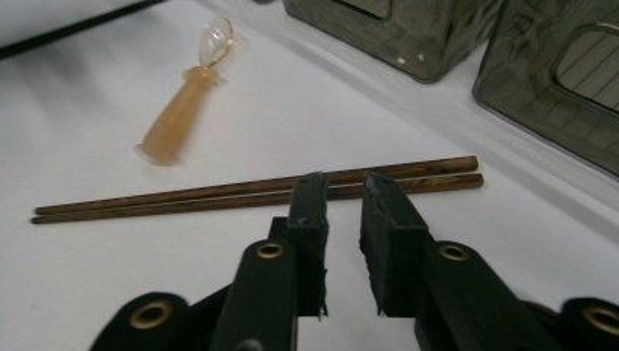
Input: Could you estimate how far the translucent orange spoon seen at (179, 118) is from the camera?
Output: 0.213 m
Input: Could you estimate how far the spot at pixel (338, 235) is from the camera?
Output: 0.159 m
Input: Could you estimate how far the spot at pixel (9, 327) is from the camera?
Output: 0.162 m
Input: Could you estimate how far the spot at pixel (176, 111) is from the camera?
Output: 0.214 m
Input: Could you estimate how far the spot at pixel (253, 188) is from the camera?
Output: 0.180 m
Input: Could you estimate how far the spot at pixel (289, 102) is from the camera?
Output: 0.215 m
